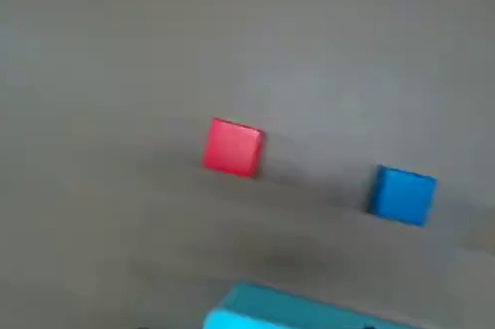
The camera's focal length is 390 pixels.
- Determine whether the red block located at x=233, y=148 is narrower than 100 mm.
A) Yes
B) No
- A)
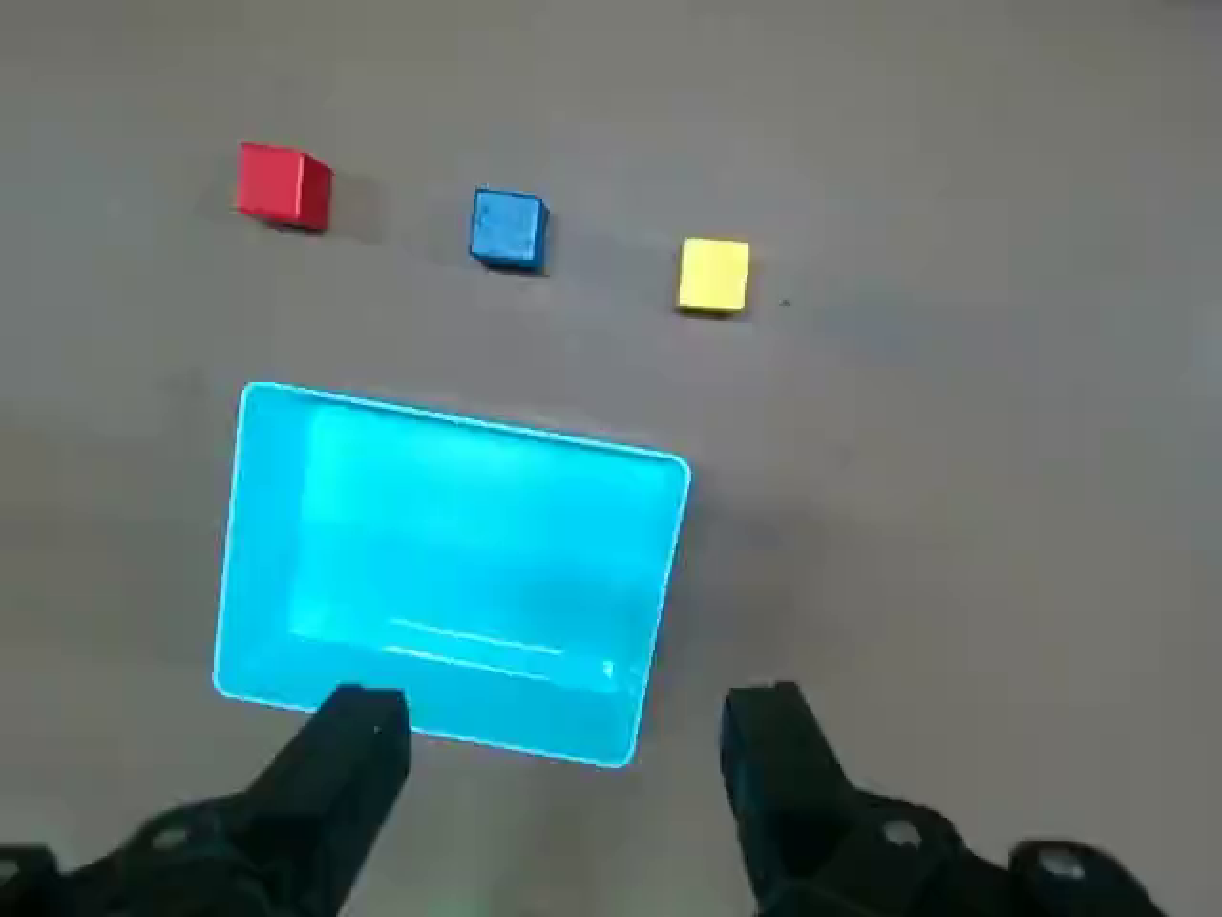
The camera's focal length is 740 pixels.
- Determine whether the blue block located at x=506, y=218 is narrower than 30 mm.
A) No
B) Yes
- A)
